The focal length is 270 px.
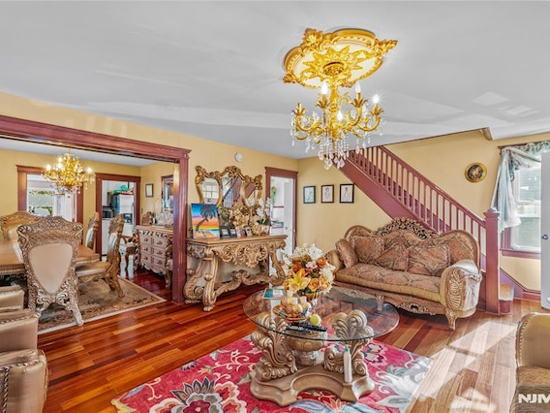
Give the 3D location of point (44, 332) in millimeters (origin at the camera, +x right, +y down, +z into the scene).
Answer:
(-2439, 1325, 2732)

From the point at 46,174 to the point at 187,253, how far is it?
10.8 ft

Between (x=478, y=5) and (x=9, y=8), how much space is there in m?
2.44

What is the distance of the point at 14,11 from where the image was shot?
4.53 feet

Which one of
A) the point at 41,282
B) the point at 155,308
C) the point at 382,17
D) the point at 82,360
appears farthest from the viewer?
the point at 155,308

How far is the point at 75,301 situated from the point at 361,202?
458cm

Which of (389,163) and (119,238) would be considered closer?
(119,238)

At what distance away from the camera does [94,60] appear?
6.09ft

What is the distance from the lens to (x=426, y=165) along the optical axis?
4.82 metres

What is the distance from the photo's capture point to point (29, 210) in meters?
5.56

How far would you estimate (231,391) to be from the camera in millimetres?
1929

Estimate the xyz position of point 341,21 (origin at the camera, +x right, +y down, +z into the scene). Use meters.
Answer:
(0.36, -1.02, 1.48)

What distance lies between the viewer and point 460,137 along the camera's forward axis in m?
4.44

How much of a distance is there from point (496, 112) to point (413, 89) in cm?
132

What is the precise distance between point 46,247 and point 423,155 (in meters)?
5.66

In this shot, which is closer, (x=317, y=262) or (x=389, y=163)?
(x=317, y=262)

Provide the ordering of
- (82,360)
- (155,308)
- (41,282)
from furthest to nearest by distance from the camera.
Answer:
(155,308), (41,282), (82,360)

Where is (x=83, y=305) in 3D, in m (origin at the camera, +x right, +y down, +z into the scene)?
(-2.55, 1.33, 3.47)

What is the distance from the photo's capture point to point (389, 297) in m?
3.35

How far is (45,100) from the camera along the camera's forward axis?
2.53 m

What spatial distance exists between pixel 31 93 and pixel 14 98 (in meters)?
0.20

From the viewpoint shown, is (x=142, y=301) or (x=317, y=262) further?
(x=142, y=301)

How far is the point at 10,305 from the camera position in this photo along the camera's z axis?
2.03 m
